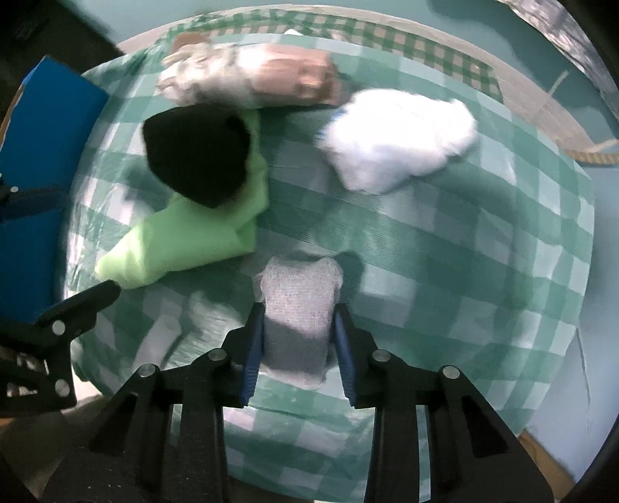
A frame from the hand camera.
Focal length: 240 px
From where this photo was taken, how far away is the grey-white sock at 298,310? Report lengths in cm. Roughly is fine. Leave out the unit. 11
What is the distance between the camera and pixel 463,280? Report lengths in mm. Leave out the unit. 122
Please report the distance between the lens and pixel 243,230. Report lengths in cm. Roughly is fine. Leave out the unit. 13
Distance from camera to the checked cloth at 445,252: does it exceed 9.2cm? yes
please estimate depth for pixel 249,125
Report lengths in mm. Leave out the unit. 128
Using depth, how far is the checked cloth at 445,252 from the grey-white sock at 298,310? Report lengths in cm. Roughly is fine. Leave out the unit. 9
